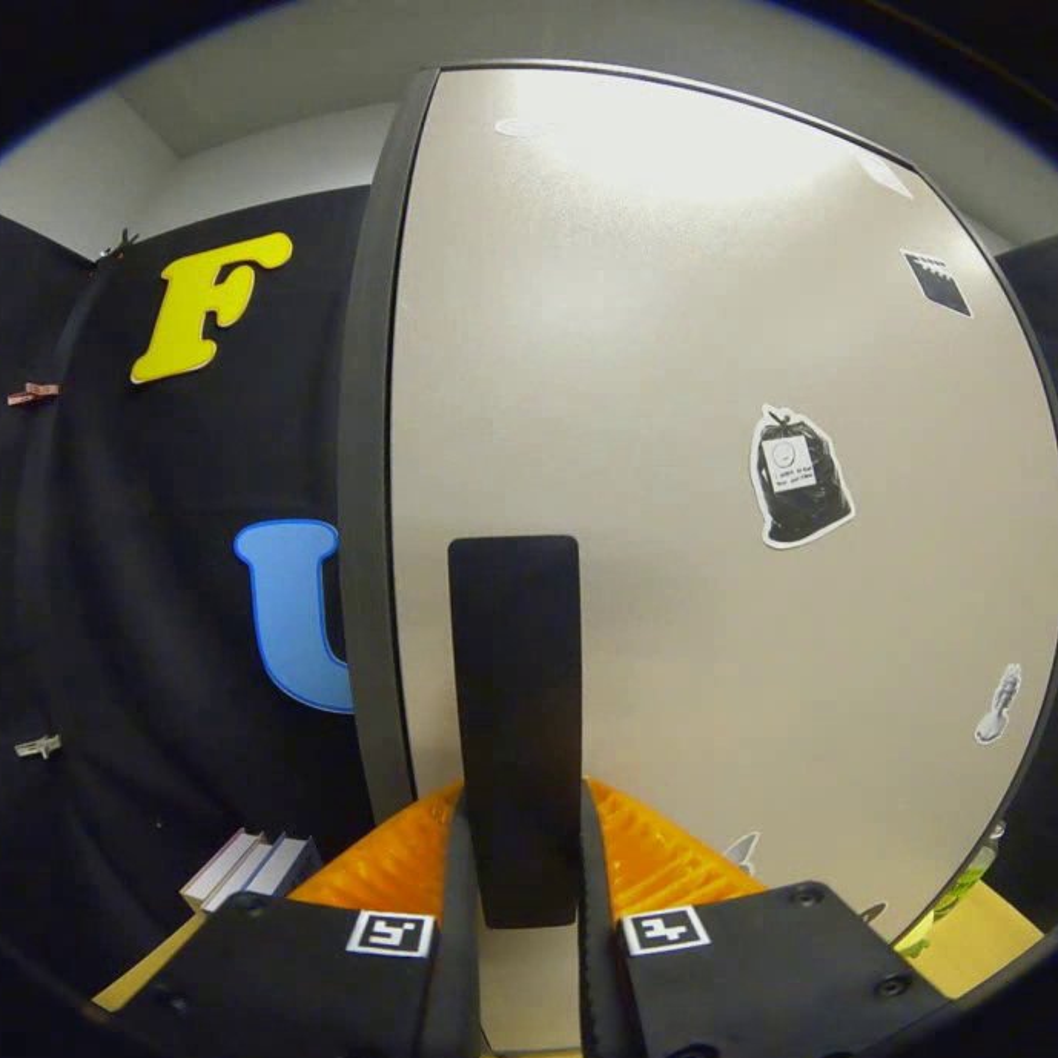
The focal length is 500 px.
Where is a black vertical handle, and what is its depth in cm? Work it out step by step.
Location: (513, 816)
Opposite edges: (459, 734), (579, 730)
Span in the image = sqrt((579 - 459)^2 + (734 - 730)^2) = 120 px
Physical span ≈ 2.9 cm
Depth = focal length * physical span / span in the image = 500 * 2.9 / 120 = 12.1 cm
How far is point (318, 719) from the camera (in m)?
0.611
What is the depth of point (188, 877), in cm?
55.4
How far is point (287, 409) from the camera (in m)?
0.579
